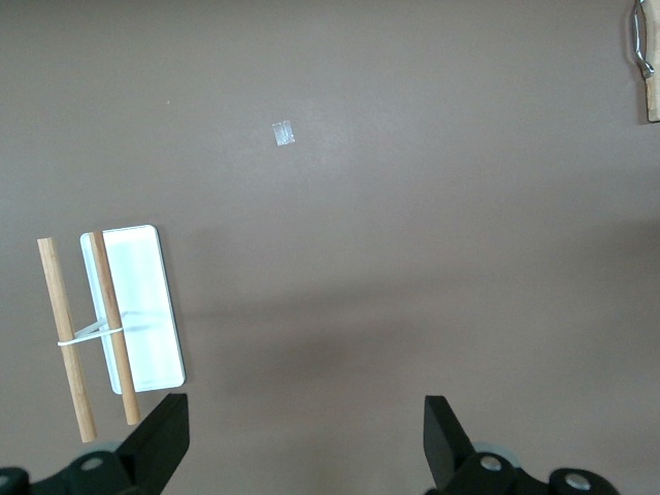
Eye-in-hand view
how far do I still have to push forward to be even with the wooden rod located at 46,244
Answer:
around 27.3 cm
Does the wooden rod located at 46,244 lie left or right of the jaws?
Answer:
left
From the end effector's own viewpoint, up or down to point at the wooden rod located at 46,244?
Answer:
up
